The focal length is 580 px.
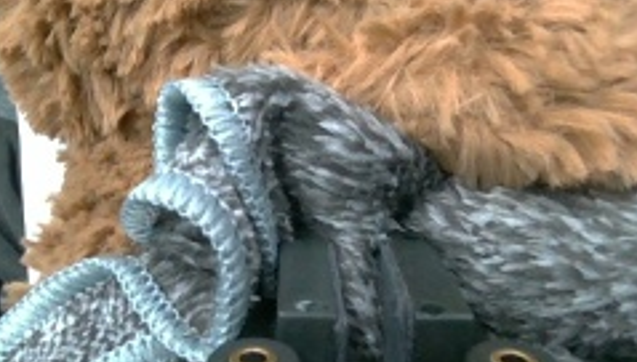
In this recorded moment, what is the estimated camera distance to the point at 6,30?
160 millimetres

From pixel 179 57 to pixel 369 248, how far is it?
7.9cm

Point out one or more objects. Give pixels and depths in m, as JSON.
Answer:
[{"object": "grey cloth", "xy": [593, 264], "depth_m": 0.091}]

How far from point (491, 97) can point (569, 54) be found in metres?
0.01

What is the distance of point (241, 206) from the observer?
90mm

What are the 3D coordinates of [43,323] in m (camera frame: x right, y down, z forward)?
(-0.050, 0.026, 0.100)

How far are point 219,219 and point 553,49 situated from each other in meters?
0.07

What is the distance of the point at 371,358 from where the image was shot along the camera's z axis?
90mm

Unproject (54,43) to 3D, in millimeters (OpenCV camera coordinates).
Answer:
(-72, -37, 156)

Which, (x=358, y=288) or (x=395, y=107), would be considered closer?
(x=358, y=288)

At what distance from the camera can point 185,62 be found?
0.15 m

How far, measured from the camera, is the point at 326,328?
0.07m

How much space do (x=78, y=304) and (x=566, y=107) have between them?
0.10 m

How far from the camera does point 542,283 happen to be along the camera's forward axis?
9.2cm

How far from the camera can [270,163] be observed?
9.8cm

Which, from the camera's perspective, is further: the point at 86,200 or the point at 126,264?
the point at 86,200

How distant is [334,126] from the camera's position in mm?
102

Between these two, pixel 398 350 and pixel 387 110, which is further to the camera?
pixel 387 110
